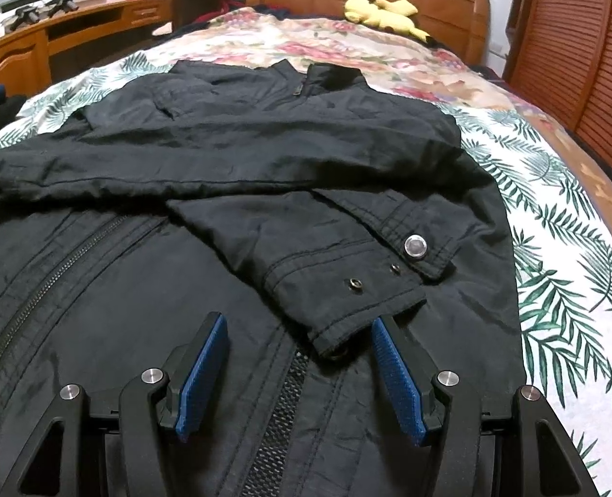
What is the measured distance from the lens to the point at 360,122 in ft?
0.742

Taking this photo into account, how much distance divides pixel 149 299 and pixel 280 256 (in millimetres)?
68

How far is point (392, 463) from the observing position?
9.2 cm

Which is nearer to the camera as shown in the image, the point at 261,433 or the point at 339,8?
the point at 261,433

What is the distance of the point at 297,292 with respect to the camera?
0.430ft

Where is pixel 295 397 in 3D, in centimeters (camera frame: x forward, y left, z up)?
(11.0, 0.4, -6.0)

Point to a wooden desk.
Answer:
[17,56]

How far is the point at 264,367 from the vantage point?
0.118 metres

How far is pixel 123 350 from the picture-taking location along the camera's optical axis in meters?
0.107

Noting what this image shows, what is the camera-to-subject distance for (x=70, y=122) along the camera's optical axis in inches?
10.89

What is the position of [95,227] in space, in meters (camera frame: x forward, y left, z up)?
(0.158, 0.136, 0.013)

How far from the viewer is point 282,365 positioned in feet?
0.392

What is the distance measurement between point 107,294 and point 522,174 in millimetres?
447

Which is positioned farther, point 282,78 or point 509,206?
point 282,78

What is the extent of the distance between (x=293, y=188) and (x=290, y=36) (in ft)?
3.668

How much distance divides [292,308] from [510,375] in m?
0.121

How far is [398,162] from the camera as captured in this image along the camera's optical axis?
0.211 m

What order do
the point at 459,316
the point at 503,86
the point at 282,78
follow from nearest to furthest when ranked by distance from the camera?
the point at 459,316, the point at 282,78, the point at 503,86
